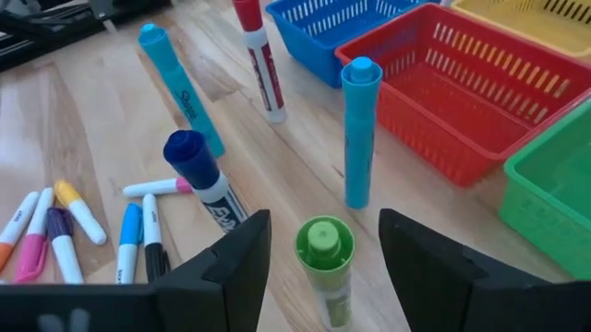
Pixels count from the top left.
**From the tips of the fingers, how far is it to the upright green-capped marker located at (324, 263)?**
My estimate: 0.9 in.

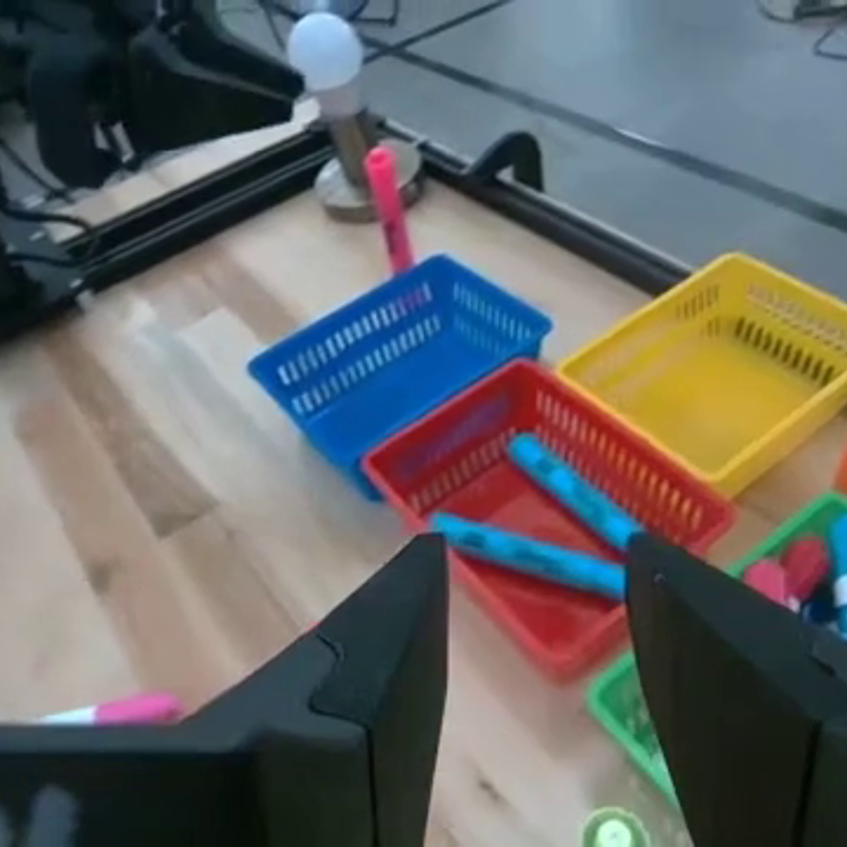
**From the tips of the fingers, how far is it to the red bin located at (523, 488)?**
My estimate: 12.9 in.

